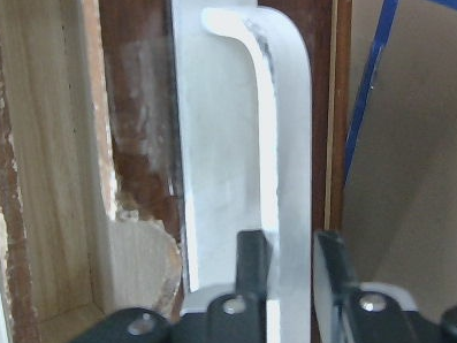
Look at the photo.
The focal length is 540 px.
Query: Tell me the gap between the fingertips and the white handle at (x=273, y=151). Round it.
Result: 0.04 m
